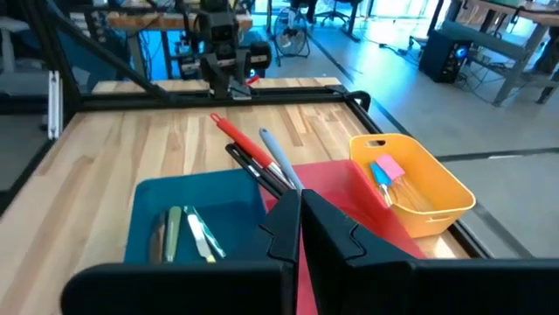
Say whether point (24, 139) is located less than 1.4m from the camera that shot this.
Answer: yep
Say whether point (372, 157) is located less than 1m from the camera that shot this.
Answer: yep
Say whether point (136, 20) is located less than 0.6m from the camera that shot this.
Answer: nope
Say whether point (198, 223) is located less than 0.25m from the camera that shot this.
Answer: nope
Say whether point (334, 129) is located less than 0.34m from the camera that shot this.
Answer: nope
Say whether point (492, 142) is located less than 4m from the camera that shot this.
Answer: yep
